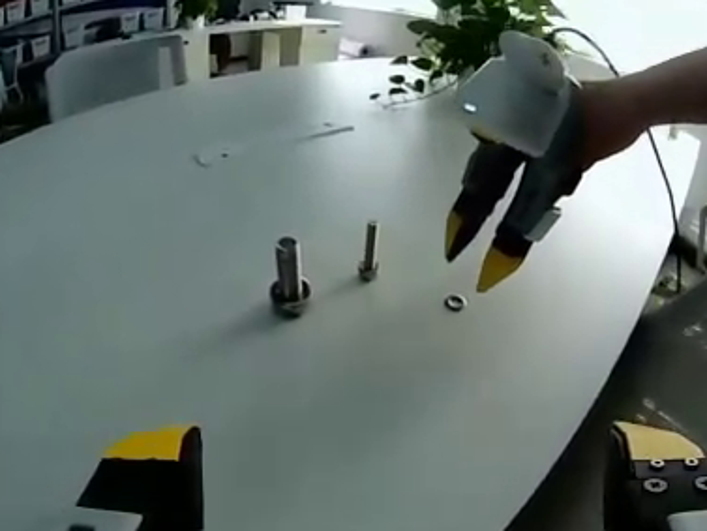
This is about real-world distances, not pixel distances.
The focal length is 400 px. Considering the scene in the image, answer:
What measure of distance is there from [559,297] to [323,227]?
0.270 meters

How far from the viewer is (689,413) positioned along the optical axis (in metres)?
0.231

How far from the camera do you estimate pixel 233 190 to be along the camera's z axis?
1.666ft

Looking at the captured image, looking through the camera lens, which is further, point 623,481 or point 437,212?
point 437,212

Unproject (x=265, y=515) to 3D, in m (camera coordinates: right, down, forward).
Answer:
(-0.058, 0.151, 0.204)

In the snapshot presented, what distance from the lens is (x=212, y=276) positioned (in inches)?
14.65

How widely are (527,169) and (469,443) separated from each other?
8.04 inches

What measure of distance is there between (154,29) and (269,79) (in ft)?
15.081

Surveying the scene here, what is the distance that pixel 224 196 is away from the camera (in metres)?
0.496

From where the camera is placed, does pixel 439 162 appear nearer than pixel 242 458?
No

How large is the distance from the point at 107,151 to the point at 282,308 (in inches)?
21.54

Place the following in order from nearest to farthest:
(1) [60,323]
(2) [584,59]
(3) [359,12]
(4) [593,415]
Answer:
(4) [593,415] < (1) [60,323] < (2) [584,59] < (3) [359,12]

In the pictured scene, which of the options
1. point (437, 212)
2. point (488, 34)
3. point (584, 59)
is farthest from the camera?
point (584, 59)

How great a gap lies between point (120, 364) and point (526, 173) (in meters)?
0.355

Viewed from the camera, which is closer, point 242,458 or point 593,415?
point 242,458

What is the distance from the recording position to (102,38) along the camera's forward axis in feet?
9.454

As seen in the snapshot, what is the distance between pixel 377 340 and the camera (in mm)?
322

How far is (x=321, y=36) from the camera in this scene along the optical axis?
10.554 ft

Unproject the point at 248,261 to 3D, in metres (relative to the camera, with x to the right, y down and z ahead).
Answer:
(-0.107, -0.004, 0.394)

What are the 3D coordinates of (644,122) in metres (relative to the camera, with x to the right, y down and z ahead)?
(0.220, -0.111, 0.230)

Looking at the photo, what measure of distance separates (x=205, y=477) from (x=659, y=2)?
2.923 metres

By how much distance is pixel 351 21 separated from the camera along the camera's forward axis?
359.2cm

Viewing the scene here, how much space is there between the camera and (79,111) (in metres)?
0.852
